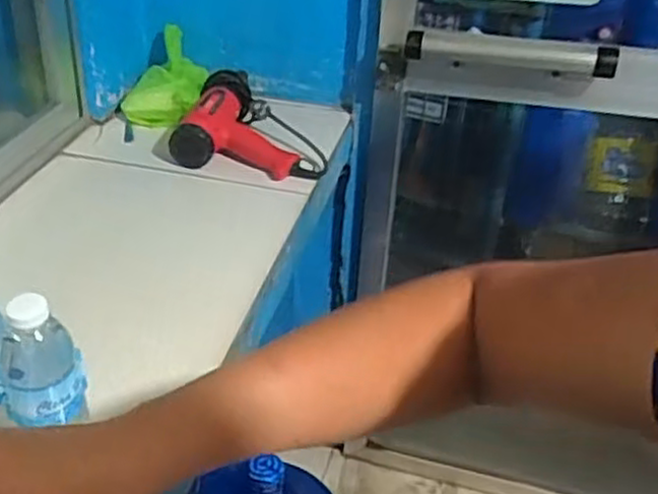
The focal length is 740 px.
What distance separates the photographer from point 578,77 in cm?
112.9

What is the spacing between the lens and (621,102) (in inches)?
45.31

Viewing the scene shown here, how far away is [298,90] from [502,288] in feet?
3.190

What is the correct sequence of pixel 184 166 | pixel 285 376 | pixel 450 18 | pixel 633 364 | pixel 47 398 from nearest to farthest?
pixel 633 364 < pixel 285 376 < pixel 47 398 < pixel 184 166 < pixel 450 18

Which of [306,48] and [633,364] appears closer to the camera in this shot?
[633,364]

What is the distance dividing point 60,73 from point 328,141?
46.6 cm

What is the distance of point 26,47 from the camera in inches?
47.37

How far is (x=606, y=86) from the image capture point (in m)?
1.128

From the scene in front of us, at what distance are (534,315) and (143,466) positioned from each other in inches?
8.10

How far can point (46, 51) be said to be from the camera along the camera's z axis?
1.113m

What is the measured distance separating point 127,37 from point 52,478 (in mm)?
1074

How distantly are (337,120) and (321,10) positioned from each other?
18.8 cm

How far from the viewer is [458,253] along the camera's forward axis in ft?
8.043

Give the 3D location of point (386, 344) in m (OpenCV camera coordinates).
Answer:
(0.030, 0.052, 0.410)

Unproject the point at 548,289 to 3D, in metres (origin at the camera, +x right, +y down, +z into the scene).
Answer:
(0.108, 0.020, 0.387)

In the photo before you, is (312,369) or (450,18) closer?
(312,369)

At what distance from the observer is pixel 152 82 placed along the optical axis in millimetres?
1240

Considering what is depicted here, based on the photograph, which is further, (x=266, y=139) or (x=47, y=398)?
(x=266, y=139)

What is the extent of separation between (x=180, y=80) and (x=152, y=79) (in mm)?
52

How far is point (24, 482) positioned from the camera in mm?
300

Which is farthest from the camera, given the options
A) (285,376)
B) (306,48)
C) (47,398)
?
(306,48)

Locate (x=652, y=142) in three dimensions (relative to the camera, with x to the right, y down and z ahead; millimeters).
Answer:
(913, -302, 2251)

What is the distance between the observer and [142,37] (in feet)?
4.185
